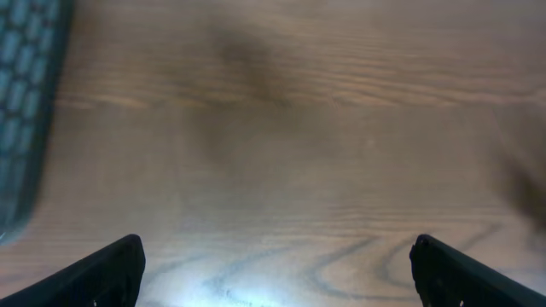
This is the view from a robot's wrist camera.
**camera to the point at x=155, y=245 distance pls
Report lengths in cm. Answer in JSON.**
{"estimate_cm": 31.9}

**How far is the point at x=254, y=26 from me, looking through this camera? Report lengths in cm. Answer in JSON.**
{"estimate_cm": 38.9}

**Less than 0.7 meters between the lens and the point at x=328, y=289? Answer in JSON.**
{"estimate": true}

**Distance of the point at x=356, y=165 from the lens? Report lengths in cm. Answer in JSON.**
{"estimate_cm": 37.8}

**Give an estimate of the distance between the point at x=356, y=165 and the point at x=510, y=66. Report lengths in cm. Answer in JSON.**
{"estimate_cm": 33.0}

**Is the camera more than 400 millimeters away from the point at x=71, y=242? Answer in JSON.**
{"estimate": false}

